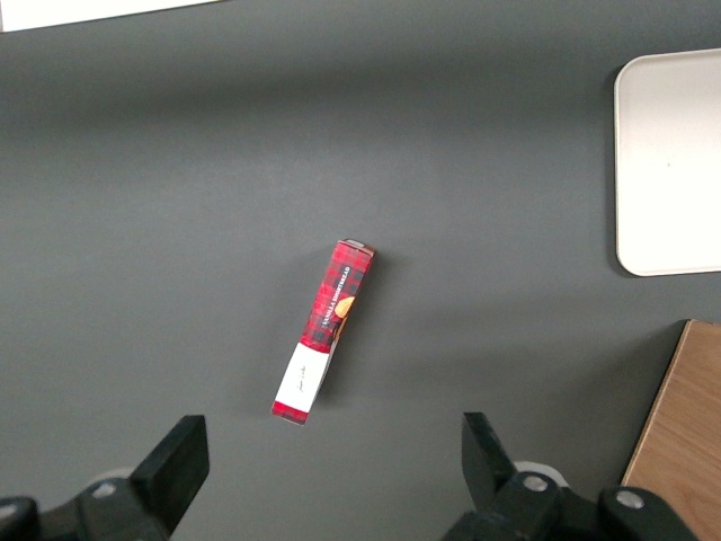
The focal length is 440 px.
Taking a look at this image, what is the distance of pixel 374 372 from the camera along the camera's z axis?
561 mm

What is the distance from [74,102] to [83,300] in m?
0.248

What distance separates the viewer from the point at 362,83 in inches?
20.43

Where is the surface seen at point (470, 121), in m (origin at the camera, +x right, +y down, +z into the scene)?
(0.127, -0.185, 0.518)

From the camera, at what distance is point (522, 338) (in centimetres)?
54.8

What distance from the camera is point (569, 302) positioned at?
541mm

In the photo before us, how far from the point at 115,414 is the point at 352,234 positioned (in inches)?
15.73

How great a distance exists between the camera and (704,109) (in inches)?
20.03

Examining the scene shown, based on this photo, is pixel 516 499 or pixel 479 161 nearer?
pixel 516 499

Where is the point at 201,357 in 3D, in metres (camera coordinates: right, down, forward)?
(-0.212, 0.106, 0.569)

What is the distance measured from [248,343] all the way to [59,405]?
276mm

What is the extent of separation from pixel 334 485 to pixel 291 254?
315 mm

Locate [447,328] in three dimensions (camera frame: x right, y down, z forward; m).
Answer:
(0.106, 0.066, 0.550)

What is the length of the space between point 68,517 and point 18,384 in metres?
0.635

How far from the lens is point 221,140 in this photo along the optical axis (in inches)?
21.07

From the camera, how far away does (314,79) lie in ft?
1.710

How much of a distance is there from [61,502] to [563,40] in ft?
3.021

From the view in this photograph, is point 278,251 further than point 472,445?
Yes

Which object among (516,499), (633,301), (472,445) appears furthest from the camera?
(633,301)

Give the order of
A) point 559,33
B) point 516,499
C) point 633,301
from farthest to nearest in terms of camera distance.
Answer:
point 633,301, point 559,33, point 516,499

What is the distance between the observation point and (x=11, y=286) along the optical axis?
0.567 metres

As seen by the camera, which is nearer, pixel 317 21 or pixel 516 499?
pixel 516 499

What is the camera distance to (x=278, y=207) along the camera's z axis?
1.779 feet
